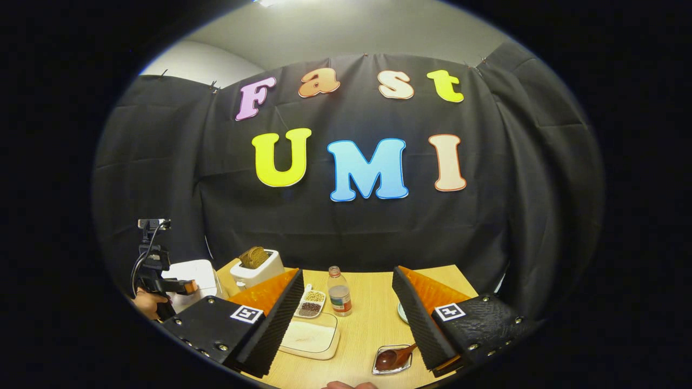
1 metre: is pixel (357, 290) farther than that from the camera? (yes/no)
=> No.
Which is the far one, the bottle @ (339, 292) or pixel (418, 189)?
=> Pixel (418, 189).
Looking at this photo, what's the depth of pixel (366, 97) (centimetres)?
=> 76.2 centimetres.
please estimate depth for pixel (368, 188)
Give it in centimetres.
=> 78.0 centimetres.
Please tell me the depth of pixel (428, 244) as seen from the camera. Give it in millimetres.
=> 749 millimetres.
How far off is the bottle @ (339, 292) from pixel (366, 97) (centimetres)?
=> 96.1 centimetres.
